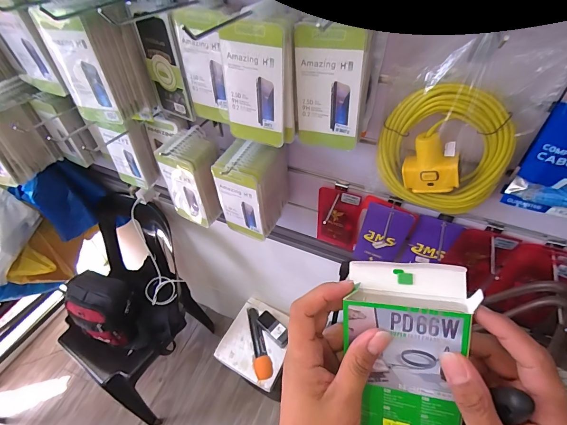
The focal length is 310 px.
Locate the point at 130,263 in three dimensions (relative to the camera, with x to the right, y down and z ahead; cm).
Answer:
(-60.5, 20.0, 122.4)

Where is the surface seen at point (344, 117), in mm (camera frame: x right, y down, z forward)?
(83, -131, 427)

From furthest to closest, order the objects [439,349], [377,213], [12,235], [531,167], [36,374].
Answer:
[36,374]
[12,235]
[377,213]
[531,167]
[439,349]

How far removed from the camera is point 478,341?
247mm

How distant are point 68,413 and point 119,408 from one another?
0.201 meters

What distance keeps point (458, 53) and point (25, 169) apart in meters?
0.897

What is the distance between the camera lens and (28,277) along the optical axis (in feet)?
3.115

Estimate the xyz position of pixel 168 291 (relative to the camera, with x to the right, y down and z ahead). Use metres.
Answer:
(-0.390, 0.268, 1.049)

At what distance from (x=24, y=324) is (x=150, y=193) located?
874 millimetres

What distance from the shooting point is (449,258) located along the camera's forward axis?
56.8 centimetres

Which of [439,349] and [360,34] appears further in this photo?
[360,34]

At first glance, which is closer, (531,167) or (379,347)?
(379,347)

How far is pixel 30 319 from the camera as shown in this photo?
49.35 inches

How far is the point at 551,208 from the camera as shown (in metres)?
0.423

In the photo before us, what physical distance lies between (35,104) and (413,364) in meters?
0.844

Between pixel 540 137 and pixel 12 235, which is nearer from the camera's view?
pixel 540 137

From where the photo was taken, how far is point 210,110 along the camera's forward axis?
2.037 ft

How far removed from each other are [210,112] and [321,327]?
49.5 cm

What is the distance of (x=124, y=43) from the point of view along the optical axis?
1.572 ft

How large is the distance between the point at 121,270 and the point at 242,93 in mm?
1045

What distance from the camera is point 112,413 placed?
1.229 meters

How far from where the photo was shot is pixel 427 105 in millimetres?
396

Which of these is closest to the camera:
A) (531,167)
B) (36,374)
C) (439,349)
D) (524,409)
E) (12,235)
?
(524,409)
